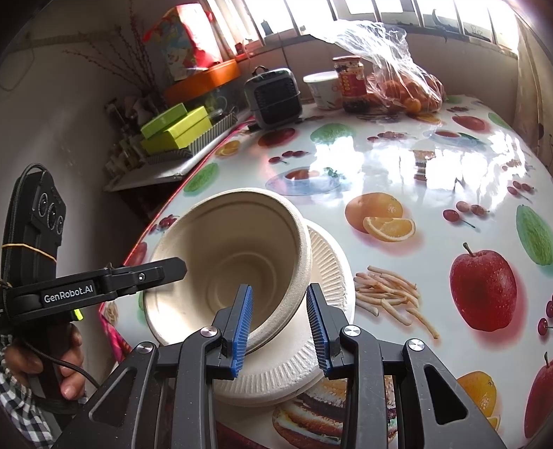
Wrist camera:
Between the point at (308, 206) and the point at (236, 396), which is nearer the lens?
the point at (236, 396)

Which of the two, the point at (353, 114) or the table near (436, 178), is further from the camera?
the point at (353, 114)

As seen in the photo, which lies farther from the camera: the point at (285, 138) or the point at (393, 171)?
the point at (285, 138)

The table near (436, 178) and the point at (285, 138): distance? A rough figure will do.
about 12 in

